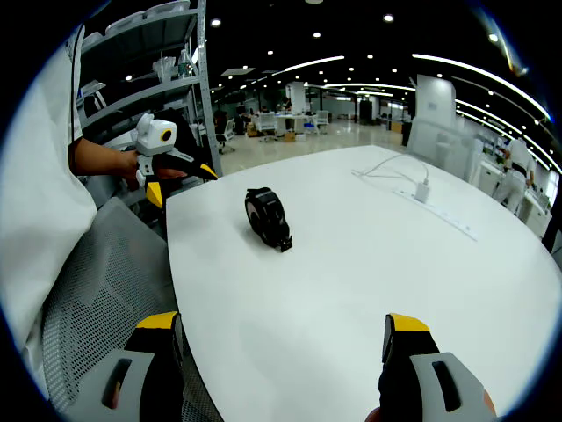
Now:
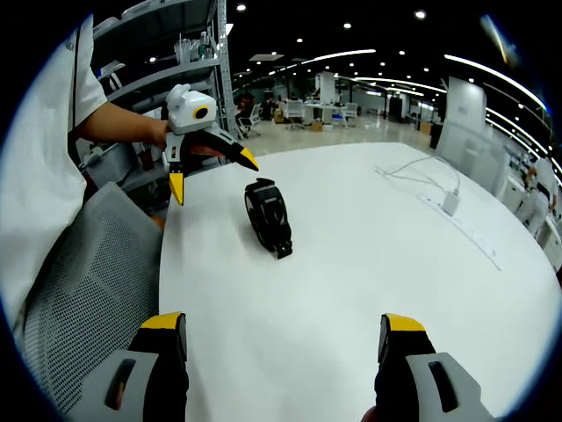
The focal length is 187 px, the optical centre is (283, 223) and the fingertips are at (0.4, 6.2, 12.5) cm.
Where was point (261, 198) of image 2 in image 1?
[263, 201]
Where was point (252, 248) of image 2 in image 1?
[256, 246]
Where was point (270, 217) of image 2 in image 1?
[272, 217]
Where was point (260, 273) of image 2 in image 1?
[268, 266]
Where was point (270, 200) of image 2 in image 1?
[271, 202]
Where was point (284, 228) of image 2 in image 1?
[283, 226]
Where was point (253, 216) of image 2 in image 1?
[255, 219]
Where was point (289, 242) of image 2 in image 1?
[289, 237]
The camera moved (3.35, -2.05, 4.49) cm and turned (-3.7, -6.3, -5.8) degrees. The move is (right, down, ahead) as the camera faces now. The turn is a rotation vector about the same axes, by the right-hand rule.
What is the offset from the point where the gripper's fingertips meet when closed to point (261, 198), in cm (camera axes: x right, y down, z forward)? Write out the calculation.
Match in image 1: (263, 201)
Lens distortion: small
Corrected for the turn = (263, 201) rotated by (3.7, 6.3, 5.8) degrees = (286, 188)
Shift in x = 286 - 261 = 25 px
Pixels from centre = 286 - 283 = 3 px
Depth = (focal length * move right - pixels from centre * move ahead) / shift = (187 * 3.35 - 3 * 4.49) / 25 = (626.45 - 13.47) / 25 = 612.98 / 25 = 24.5 cm
Right of the camera = (x - centre x) * depth / focal length = (261 - 283) * 24.5 / 187 = -2.9 cm
Down from the camera = (y - centre y) * depth / focal length = (198 - 223) * 24.5 / 187 = -3.3 cm
From the fingertips = (right, down, depth) - fingertips = (-2.9, -3.3, 24.5) - (0.4, 6.2, 12.5) = (-3.3, -9.5, 12.0) cm
Would the fingertips close on that exact spot? no
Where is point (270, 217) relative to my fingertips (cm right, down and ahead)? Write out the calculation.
Match in image 1: (272, 217)
Lens distortion: small
Corrected for the turn = (272, 217) rotated by (3.7, 6.3, 5.8) degrees = (294, 205)
Shift in x = 294 - 270 = 24 px
Pixels from centre = 294 - 283 = 11 px
Depth = (focal length * move right - pixels from centre * move ahead) / shift = (187 * 3.35 - 11 * 4.49) / 24 = (626.45 - 49.39) / 24 = 577.06 / 24 = 24.0 cm
Right of the camera = (x - centre x) * depth / focal length = (270 - 283) * 24.0 / 187 = -1.7 cm
Down from the camera = (y - centre y) * depth / focal length = (217 - 223) * 24.0 / 187 = -0.8 cm
From the fingertips = (right, down, depth) - fingertips = (-1.7, -0.8, 24.0) - (0.4, 6.2, 12.5) = (-2.1, -7.0, 11.5) cm
Would the fingertips close on that exact spot? no
